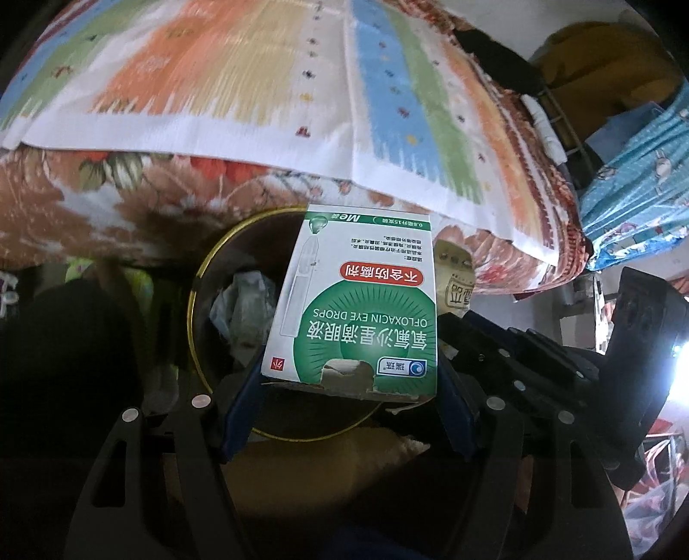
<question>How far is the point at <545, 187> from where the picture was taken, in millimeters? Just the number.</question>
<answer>612</answer>
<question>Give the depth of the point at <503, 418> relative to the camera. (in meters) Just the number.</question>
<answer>0.06</answer>
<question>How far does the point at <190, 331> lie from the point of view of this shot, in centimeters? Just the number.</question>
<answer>20</answer>
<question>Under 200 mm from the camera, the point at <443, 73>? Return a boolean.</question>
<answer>false</answer>
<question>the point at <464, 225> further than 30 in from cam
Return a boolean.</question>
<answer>false</answer>
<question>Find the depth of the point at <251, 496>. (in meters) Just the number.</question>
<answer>0.20</answer>
